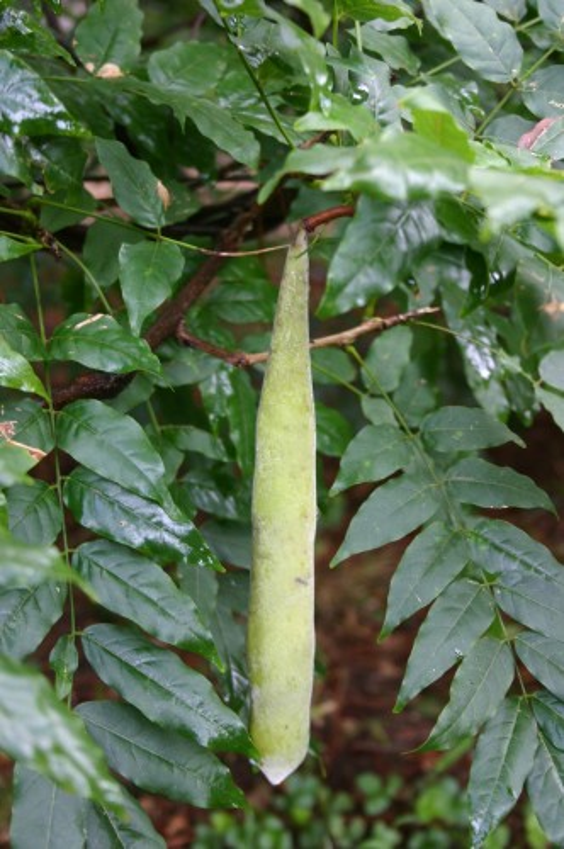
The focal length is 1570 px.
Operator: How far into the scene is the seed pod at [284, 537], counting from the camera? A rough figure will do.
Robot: approx. 417 millimeters
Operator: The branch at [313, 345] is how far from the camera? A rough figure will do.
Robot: approx. 476 millimeters
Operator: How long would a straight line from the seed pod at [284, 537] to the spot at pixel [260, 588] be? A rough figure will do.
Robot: approx. 16 millimeters
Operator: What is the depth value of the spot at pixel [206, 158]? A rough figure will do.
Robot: approx. 559 millimeters
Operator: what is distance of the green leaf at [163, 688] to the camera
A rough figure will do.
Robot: approx. 417 millimeters
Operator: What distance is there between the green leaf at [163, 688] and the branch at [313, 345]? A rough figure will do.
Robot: approx. 118 millimeters
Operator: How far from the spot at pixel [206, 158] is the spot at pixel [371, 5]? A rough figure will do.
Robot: approx. 142 millimeters
